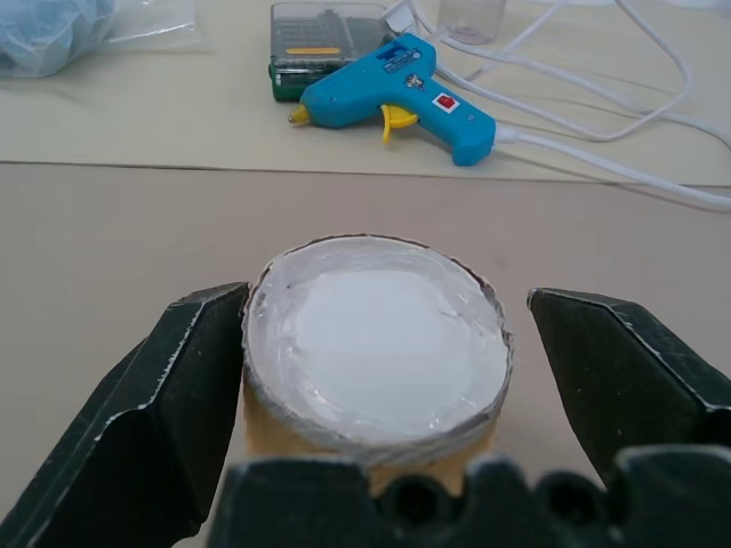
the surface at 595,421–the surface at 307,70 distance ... 31.2 cm
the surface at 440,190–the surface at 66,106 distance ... 26.3 cm
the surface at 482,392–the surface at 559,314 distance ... 2.8 cm
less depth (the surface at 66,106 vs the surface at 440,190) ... The surface at 440,190
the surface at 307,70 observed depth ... 32.5 cm
